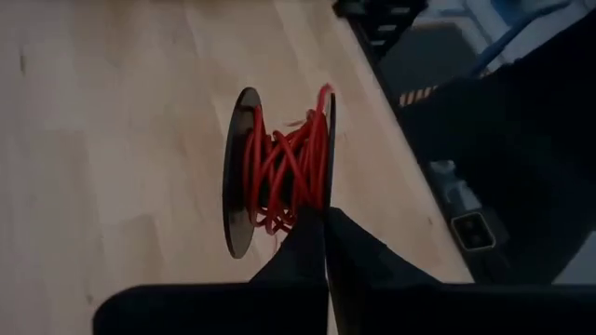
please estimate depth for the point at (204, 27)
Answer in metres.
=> Roughly 0.385 metres.
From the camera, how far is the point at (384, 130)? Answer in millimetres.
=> The camera is 422 millimetres from the point at (384, 130).
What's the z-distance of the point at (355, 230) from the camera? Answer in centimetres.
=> Approximately 8.5 centimetres.
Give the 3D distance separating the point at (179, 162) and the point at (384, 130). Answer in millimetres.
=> They're about 271 millimetres apart.
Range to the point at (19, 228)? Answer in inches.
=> It's roughly 9.7 inches from the lens.
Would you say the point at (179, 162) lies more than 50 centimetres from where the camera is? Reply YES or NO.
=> NO.
